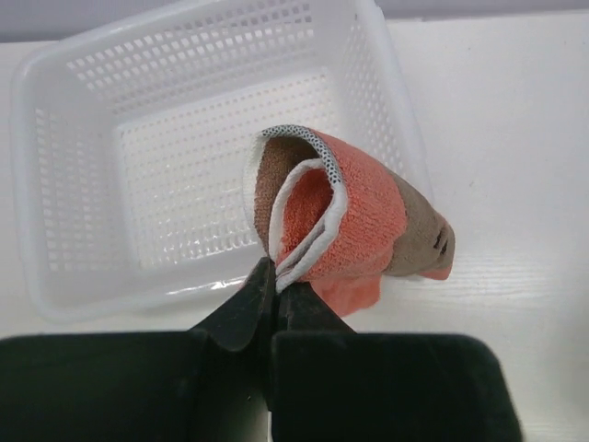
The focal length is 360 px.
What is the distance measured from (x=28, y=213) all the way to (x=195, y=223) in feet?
0.494

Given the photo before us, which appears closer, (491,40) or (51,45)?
(51,45)

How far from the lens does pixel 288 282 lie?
0.110m

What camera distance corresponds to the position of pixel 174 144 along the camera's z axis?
16.42 inches

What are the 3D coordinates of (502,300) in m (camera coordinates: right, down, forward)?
(0.200, 0.072, 0.348)

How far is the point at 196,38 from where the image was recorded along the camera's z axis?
14.08 inches

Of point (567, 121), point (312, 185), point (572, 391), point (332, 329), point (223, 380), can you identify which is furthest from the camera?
point (567, 121)

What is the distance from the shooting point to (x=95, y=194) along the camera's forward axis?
1.270ft

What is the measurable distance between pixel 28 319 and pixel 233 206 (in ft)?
0.891

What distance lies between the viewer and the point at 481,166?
0.372 m

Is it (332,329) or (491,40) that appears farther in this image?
(491,40)

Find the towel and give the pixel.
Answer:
(358, 226)

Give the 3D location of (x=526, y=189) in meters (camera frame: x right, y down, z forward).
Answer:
(0.233, -0.038, 0.362)

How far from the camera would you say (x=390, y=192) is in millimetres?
136

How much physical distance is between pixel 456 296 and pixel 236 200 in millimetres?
247

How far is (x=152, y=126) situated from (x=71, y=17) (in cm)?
16.7

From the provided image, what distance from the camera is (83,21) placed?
17.11 inches

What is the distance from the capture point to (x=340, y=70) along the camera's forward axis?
1.215ft
